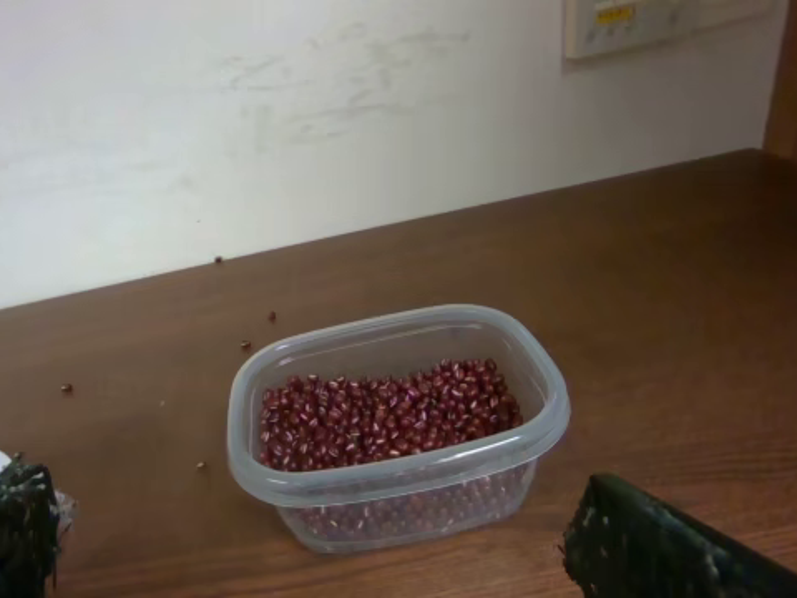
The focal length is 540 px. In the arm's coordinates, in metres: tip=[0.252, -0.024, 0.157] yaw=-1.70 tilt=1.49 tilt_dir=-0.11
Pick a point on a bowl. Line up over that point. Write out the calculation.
Bowl: pixel (435, 492)
Where the gripper would land: below the picture
Gap right in the picture ≈ 0.026 m
Gap up in the picture ≈ 0.103 m
Picture right, in the arm's axes = (cos(yaw), sin(yaw)) = (cos(-1.70), sin(-1.70)) = (-0.129, -0.992)
Picture up, in the arm's axes = (-sin(yaw), cos(yaw)) = (0.992, -0.129)
Move = gap right · picture right + gap up · picture up = 0.026 · (-0.129, -0.992) + 0.103 · (0.992, -0.129) = (0.099, -0.039) m
New position = tip + move = (0.252, -0.024) + (0.099, -0.039) = (0.351, -0.063) m
Length of the move = √(0.099² + (-0.039)²) = 0.106 m
Already lined up (within 0.02 m)? 0.106 ≥ 0.02, so no
